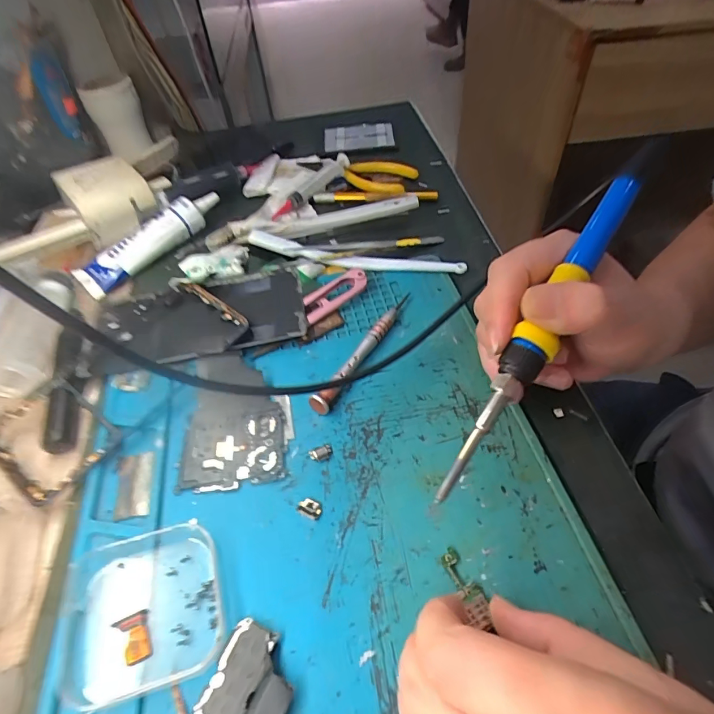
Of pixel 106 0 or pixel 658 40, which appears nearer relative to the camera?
pixel 106 0

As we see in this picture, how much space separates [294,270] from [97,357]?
0.15 m

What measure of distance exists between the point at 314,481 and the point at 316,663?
0.08 m

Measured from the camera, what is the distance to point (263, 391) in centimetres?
22.0

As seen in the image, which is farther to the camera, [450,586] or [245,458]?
[245,458]

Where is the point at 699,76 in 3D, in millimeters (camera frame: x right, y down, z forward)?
(536, -440, 695)

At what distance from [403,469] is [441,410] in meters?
0.04

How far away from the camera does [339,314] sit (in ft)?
1.05

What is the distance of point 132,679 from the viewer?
0.18 metres

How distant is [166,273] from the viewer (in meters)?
0.38

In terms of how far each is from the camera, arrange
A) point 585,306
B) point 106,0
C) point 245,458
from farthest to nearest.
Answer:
1. point 106,0
2. point 245,458
3. point 585,306

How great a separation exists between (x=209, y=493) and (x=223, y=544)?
0.03 metres

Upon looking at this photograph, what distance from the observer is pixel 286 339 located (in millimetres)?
300

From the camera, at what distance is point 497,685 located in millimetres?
123

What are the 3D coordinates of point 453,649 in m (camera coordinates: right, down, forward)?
(0.029, 0.088, 0.133)

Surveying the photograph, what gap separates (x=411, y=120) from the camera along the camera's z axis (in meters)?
0.52

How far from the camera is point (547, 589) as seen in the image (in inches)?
7.85

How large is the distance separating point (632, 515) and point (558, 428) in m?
0.06

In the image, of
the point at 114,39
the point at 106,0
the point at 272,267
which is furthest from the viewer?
the point at 114,39

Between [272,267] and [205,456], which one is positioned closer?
[205,456]

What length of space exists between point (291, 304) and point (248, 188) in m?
0.17

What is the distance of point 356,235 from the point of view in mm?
392

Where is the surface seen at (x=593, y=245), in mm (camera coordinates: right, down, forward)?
(115, -54, 216)
